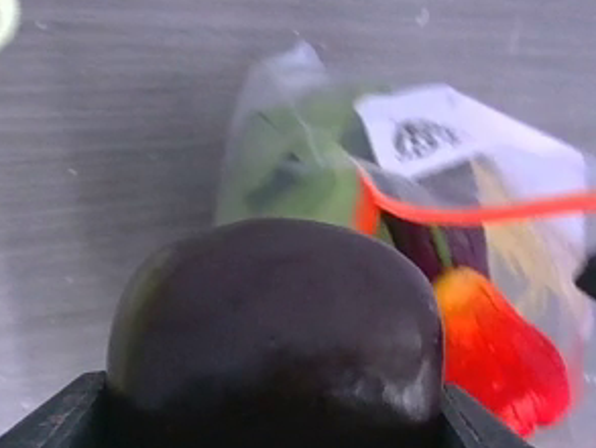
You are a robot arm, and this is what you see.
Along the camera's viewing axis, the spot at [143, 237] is 41 cm out.
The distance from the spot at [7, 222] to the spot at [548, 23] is 44 cm.
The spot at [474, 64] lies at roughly 57 cm from the camera.
